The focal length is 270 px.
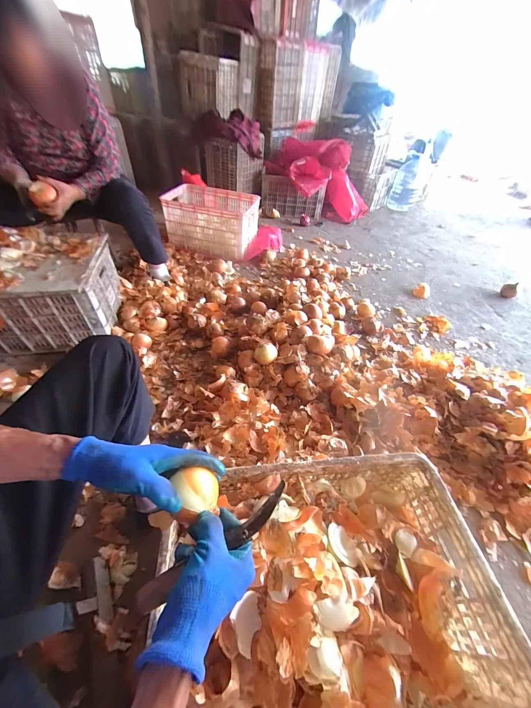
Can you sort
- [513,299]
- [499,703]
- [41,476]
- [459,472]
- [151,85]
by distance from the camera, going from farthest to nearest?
[513,299] → [151,85] → [459,472] → [499,703] → [41,476]

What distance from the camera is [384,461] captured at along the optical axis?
0.508 meters

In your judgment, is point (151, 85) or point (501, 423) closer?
point (501, 423)

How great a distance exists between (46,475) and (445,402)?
92.2 cm

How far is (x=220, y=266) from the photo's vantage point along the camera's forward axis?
4.039 ft

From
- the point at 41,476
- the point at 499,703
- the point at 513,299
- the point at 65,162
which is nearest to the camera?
the point at 41,476

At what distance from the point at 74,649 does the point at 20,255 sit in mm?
942

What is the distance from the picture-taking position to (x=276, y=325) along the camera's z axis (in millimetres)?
967

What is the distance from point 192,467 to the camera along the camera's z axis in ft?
1.164

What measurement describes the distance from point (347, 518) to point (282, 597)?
0.573 ft

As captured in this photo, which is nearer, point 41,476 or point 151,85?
point 41,476

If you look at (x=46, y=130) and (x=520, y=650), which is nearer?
(x=520, y=650)

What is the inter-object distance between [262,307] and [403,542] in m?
0.854

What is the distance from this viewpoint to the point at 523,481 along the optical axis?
66.5 centimetres

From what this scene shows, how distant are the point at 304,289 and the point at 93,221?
0.835m

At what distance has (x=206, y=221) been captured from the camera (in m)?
1.197

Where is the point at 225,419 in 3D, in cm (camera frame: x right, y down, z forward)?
(-11.8, 19.1, 78.0)

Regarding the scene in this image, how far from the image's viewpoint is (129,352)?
0.473 meters

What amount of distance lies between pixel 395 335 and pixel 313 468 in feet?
2.542

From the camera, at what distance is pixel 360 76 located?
4.049 feet

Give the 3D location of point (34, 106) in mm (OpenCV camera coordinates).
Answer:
(-615, -659, 712)

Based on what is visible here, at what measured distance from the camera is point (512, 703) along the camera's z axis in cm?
35.8

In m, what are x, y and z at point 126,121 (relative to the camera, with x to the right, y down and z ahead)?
(-0.653, -1.092, 1.255)
